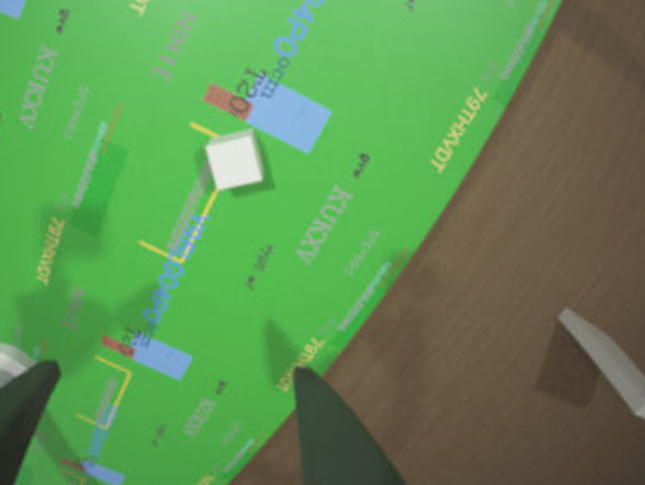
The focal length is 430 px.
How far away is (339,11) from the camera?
11.19 inches

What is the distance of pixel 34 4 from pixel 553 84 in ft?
4.386

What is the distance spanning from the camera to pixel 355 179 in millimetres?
341

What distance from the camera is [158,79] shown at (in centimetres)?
29.0

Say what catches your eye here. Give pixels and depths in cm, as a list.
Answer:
- cube [235,160]: 29.1 cm

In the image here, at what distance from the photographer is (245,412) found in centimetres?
44.2

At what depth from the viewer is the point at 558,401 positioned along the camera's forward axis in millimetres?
1776

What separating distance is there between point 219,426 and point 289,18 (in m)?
0.417

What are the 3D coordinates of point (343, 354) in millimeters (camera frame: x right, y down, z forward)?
(79, 392, 1485)

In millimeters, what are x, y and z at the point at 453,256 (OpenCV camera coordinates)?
(426, 47, 1359)

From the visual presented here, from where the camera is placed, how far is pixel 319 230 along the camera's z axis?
0.357 meters

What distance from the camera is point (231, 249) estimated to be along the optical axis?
356 mm

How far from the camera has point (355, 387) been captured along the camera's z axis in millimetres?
1563
